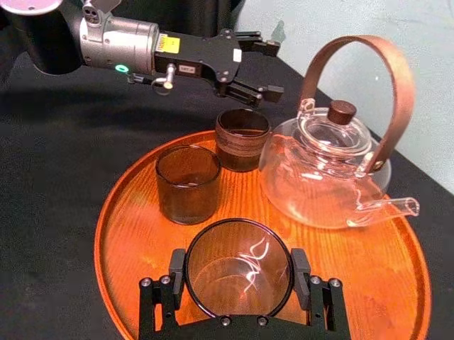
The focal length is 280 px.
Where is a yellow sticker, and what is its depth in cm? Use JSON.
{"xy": [172, 44], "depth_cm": 32.3}
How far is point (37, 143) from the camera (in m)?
0.389
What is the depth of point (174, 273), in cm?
16.1
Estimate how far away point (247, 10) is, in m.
0.894
